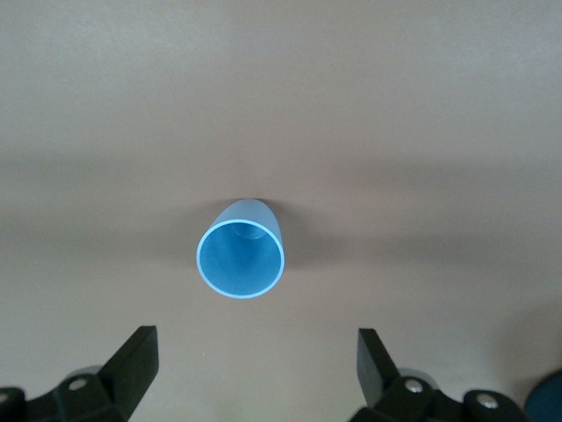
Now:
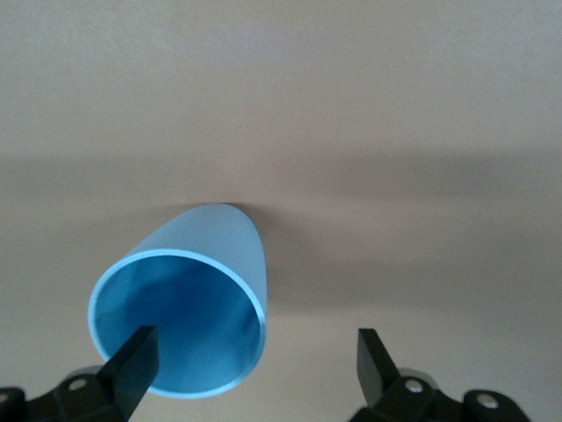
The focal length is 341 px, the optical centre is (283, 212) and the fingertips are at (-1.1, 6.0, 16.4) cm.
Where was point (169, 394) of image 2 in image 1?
[231, 295]
